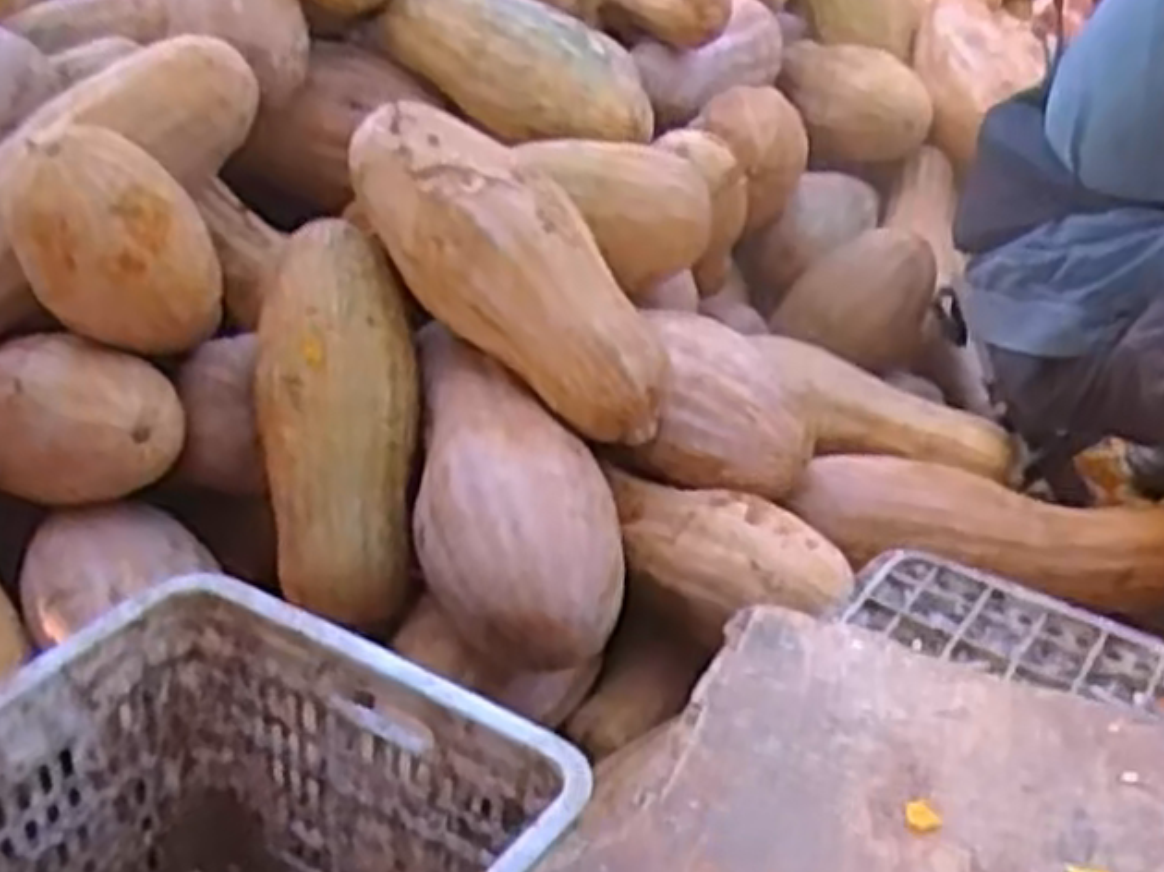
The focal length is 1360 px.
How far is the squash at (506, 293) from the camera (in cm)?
113.8
